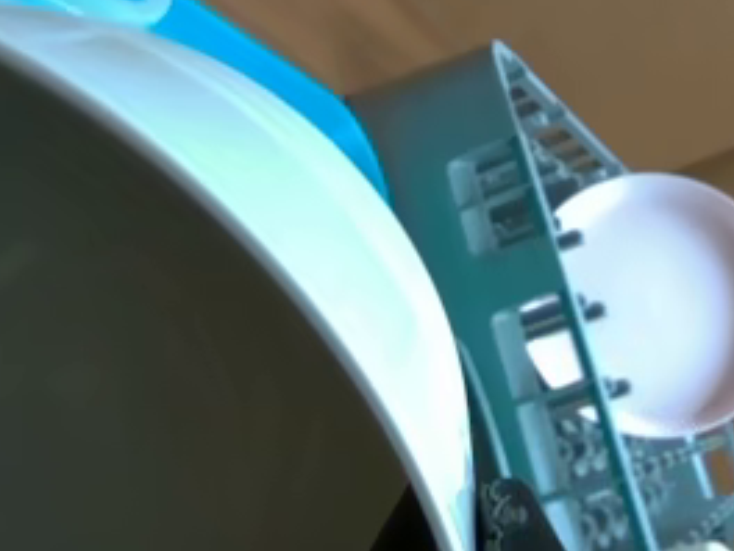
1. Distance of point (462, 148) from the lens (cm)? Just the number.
54
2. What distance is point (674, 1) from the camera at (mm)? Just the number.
813
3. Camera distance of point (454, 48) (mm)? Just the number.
836
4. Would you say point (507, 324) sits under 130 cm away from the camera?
yes
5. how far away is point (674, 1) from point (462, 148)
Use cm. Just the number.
40
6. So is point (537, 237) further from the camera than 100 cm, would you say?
no
